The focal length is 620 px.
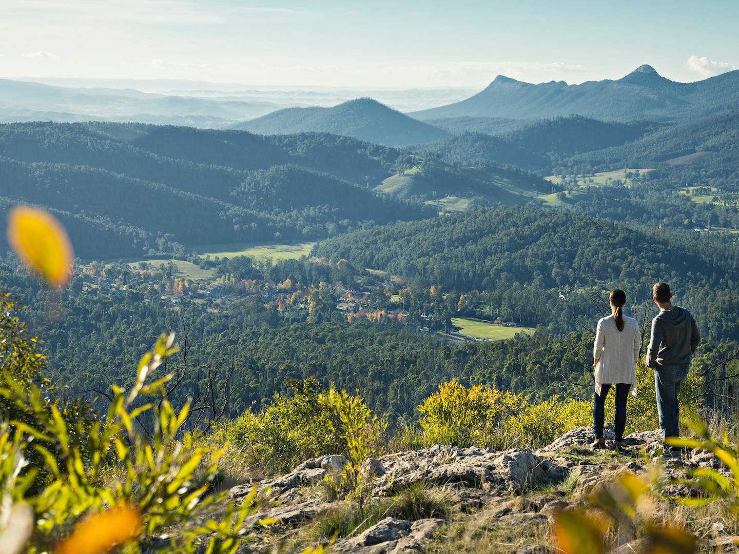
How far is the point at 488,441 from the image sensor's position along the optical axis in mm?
8997

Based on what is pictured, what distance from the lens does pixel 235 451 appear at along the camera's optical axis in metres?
9.65

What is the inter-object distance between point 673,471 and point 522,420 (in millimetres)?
7259

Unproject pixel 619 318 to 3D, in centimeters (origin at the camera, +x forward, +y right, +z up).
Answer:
(761, 313, -52)

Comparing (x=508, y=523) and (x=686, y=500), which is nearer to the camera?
(x=686, y=500)

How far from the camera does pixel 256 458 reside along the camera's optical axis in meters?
10.3

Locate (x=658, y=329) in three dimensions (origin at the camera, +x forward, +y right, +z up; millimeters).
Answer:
(7282, 3468, -633)

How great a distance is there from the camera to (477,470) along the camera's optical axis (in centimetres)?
651

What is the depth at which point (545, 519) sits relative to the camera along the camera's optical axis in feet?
16.5

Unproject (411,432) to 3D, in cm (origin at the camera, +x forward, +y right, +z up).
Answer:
(998, 69, -251)

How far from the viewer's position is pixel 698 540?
4.23 meters

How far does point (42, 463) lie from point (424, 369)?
73.2m

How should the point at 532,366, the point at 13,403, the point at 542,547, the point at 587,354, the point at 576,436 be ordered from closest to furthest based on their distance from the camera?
1. the point at 542,547
2. the point at 13,403
3. the point at 576,436
4. the point at 587,354
5. the point at 532,366

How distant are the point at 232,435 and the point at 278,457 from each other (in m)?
2.23

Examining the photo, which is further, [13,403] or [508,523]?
[13,403]

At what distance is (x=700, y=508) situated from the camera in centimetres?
489

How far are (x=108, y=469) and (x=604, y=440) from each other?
19.2 feet

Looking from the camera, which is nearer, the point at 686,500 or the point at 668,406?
the point at 686,500

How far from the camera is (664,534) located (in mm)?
2392

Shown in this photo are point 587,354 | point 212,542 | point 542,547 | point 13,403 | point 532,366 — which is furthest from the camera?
point 532,366

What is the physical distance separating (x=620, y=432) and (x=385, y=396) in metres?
65.2

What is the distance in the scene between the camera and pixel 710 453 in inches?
259

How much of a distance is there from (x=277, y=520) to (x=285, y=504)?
2.60 feet
